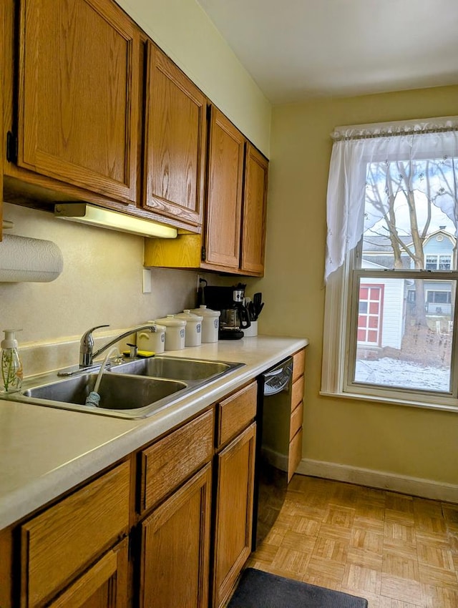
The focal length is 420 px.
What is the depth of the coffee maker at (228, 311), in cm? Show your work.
Edge pixels: (226, 286), (226, 339)
Physical size ≈ 33.0 cm
Apparent size = 339 - 286 = 53 px
Distance = focal length · physical size / apparent size = 420 · 33.0 / 53 = 261.5 cm
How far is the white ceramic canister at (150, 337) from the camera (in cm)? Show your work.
Edge pixels: (153, 322), (153, 353)
Physical size ≈ 14.6 cm
Apparent size = 353 - 322 = 31 px
Distance = focal length · physical size / apparent size = 420 · 14.6 / 31 = 197.8 cm
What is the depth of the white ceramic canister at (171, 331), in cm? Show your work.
Edge pixels: (170, 315), (170, 351)
Physical size ≈ 17.6 cm
Apparent size = 351 - 315 = 36 px
Distance = focal length · physical size / apparent size = 420 · 17.6 / 36 = 205.3 cm
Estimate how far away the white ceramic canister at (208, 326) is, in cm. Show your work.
Edge pixels: (203, 305), (215, 343)
Physical size ≈ 22.5 cm
Apparent size = √((215 - 203)² + (343 - 305)²) = 40 px
Distance = focal length · physical size / apparent size = 420 · 22.5 / 40 = 236.2 cm
